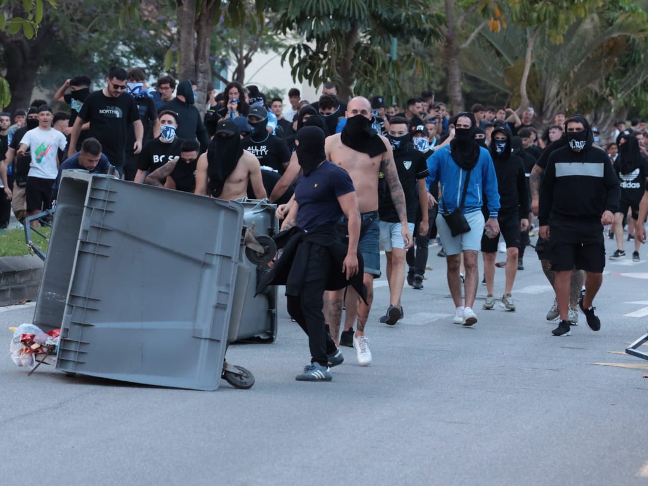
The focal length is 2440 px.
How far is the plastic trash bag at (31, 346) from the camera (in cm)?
1587.5
